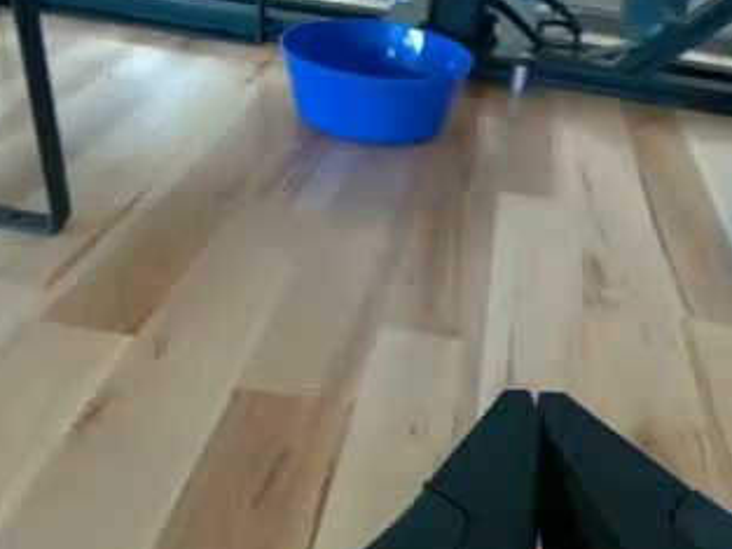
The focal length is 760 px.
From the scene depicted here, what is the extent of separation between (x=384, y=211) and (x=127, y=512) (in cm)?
21.4

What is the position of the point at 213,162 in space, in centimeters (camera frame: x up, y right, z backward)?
(6.1, -8.1, -43.3)

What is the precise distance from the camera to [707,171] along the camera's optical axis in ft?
1.568

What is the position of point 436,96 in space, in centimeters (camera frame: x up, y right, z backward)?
(10.6, 4.4, -45.6)

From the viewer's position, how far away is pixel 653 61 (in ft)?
1.880

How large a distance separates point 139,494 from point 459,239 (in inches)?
7.95

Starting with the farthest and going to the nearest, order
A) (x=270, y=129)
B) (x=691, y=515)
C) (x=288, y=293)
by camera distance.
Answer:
(x=270, y=129) > (x=288, y=293) > (x=691, y=515)

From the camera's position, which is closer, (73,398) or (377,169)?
(73,398)

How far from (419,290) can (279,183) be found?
119 mm

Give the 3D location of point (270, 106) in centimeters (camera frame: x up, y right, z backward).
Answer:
(10.8, -5.9, -50.6)

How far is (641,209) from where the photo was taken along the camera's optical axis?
42.3cm

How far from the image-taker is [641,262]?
1.228 feet

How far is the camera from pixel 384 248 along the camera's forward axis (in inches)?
14.50

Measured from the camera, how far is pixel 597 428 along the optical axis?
88 millimetres

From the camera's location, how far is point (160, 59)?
0.563m

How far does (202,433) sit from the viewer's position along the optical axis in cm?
26.0

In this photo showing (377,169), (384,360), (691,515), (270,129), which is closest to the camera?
(691,515)

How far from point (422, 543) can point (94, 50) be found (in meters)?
0.570

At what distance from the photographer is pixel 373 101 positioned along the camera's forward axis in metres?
0.447

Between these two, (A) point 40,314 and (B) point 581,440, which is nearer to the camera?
(B) point 581,440

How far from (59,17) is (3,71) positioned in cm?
12.2

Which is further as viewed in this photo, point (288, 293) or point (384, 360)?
point (288, 293)

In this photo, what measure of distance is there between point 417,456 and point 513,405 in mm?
163
